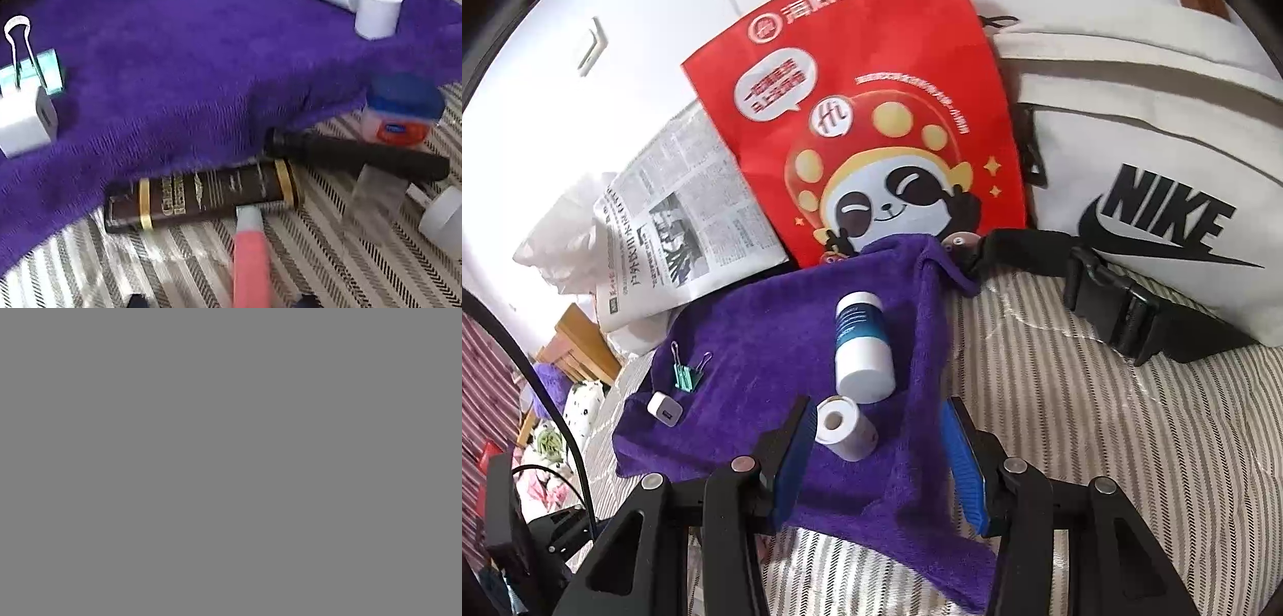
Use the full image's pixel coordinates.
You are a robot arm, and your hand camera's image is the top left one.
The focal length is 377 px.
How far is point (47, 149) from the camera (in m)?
0.13
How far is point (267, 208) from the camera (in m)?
0.14
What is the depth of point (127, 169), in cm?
14.9
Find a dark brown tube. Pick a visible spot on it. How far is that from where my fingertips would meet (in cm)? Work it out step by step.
Where the fingertips would meet: pixel (221, 306), depth ≈ 13.1 cm
Dark brown tube: pixel (202, 196), depth ≈ 14.5 cm
Ahead = object depth - fingertip depth = 14.5 - 13.1 = 1.4 cm
Right of the fingertips ≈ -0.7 cm
Down from the fingertips ≈ -3.9 cm
Straight-line distance = √(ahead² + right² + down²) = √(1.4² + (-0.7)² + (-3.9)²) = 4.2 cm
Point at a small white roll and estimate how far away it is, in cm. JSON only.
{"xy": [379, 9], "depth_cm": 19.6}
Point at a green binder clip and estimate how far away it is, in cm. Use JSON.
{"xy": [30, 75], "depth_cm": 19.6}
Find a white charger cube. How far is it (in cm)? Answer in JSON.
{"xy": [24, 120], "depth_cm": 16.2}
